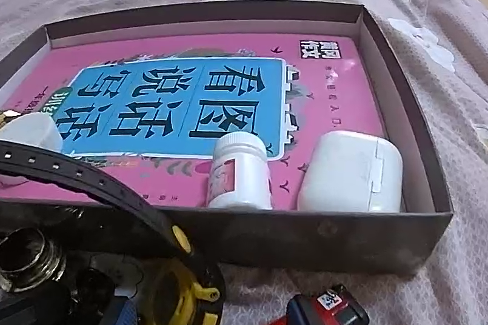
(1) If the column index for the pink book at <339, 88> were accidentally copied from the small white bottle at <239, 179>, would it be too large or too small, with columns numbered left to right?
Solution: too small
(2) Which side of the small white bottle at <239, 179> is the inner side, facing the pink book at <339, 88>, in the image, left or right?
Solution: right
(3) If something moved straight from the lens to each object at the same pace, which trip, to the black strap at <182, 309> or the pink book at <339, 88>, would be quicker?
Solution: the black strap
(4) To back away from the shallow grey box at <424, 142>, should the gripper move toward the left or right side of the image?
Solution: left
